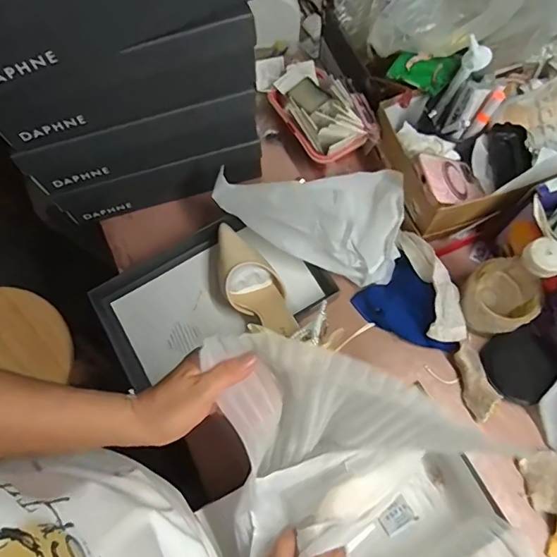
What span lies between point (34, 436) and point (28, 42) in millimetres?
341

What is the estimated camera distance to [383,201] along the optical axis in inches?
24.96

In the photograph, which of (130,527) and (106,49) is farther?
(106,49)

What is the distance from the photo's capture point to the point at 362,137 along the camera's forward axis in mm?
693

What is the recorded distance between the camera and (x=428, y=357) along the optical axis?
0.632 m

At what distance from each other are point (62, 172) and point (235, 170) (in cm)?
23.5

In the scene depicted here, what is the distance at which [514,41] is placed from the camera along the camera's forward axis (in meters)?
0.637

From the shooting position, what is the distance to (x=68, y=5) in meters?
0.407

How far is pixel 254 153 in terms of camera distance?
2.234 ft

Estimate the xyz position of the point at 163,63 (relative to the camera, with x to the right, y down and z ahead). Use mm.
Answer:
(-124, -231, 503)

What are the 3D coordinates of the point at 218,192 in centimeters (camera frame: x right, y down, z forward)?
(-7.8, -11.1, 60.4)

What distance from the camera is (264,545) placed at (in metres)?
0.488

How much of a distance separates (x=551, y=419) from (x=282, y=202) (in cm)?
42.8

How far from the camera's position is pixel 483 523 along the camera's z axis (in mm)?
499

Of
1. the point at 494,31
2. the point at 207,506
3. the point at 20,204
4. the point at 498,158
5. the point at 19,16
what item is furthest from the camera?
the point at 20,204

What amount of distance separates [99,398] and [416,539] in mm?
412

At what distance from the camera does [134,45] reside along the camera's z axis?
0.472m

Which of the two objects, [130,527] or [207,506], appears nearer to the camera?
[130,527]

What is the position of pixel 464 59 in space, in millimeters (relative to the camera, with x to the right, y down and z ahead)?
(251, -295, 628)

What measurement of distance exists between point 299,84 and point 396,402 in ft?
1.756

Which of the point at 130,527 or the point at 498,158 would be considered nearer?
the point at 130,527

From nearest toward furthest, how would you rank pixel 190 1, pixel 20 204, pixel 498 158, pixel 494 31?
pixel 190 1 → pixel 494 31 → pixel 498 158 → pixel 20 204

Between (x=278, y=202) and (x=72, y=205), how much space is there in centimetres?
31.8
